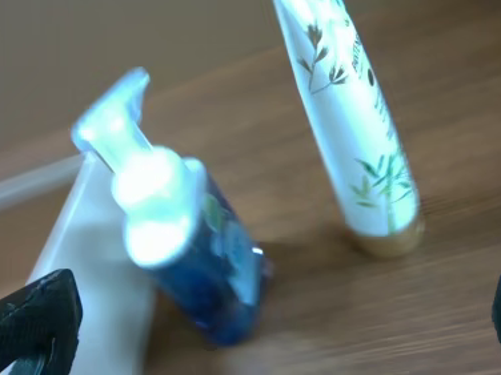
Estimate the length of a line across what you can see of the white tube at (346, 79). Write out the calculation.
Physical size ≈ 3.7 cm
Endpoints: (301, 96), (372, 70)
Size in the image = √((372 − 301)² + (96 − 70)²) = 76 px
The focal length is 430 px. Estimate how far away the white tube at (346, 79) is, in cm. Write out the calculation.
Distance from the camera = focal length × physical size ÷ size in the image = 430 × 3.7 ÷ 76 = 20.9 cm
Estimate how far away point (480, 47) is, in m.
0.443
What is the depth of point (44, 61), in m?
0.604
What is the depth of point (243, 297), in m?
0.273
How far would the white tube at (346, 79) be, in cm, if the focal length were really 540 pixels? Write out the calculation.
Distance from the camera = focal length × physical size ÷ size in the image = 540 × 3.7 ÷ 76 = 26.3 cm
